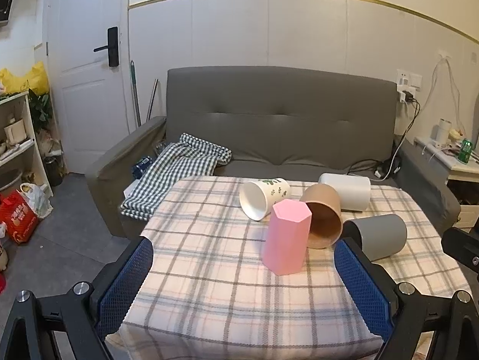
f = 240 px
Suppose you trimmed away the left half of the picture. Would most of the brown cup at column 322, row 199 remain?
Answer:
yes
To shove the brown cup at column 322, row 199 toward the middle of the image, which side of it do you press on, left or right?
Answer:
right
